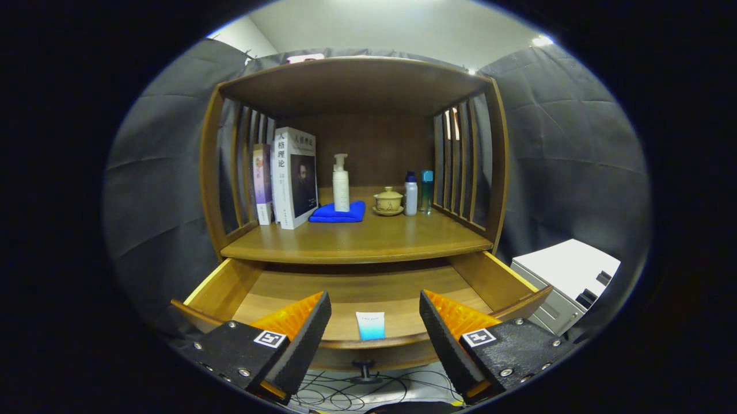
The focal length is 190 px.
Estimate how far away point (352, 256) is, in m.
0.291
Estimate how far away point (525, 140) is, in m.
0.756
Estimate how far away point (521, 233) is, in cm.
87.2
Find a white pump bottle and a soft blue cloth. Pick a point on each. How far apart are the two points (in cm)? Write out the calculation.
White pump bottle: at (341, 197), depth: about 50.9 cm
Soft blue cloth: at (326, 214), depth: about 47.0 cm
Difference across the image: about 6.4 cm
Depth difference = 50.9 - 47.0 = 3.9 cm
Straight-line distance = sqrt(difference across the image^2 + depth difference^2) = sqrt(6.4^2 + 3.9^2) = 7.5 cm
